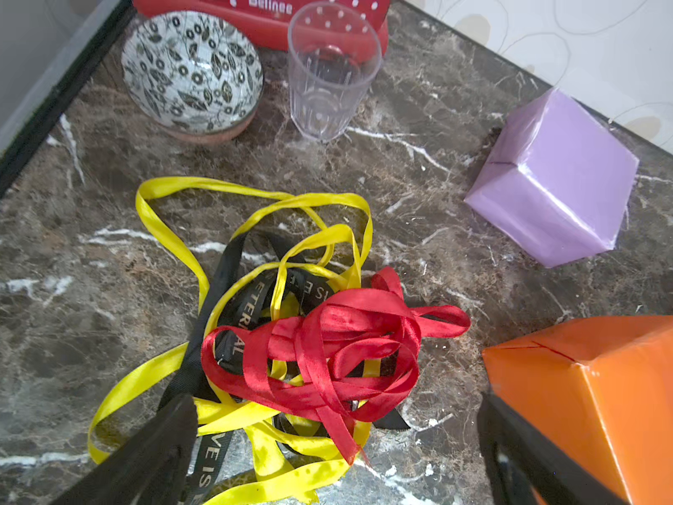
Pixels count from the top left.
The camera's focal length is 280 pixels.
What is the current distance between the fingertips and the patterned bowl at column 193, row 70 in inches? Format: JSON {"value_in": 12.9}
